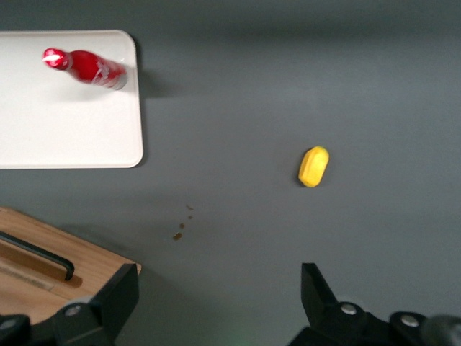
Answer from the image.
From this photo, how wide is the coke bottle?
Options: 5 centimeters | 9 centimeters | 3 centimeters | 2 centimeters
5 centimeters
Need to know the nearer one: the pale beige tray or the coke bottle.
Options: the pale beige tray | the coke bottle
the coke bottle
